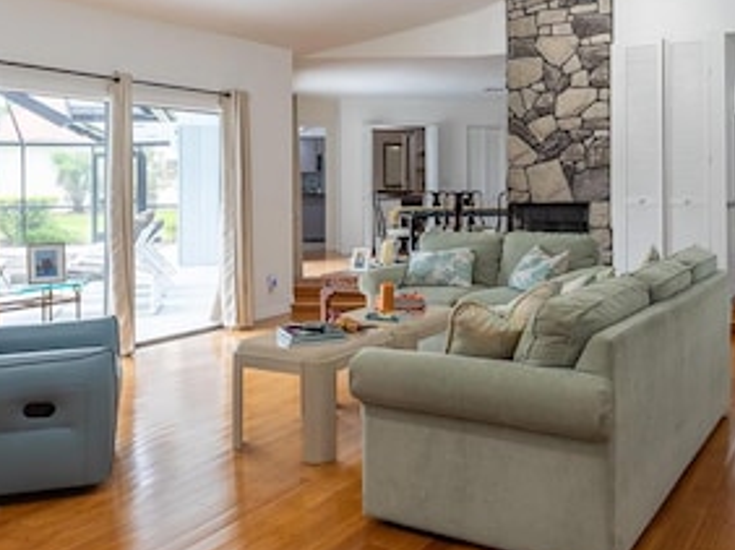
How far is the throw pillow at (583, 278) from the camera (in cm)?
387.5
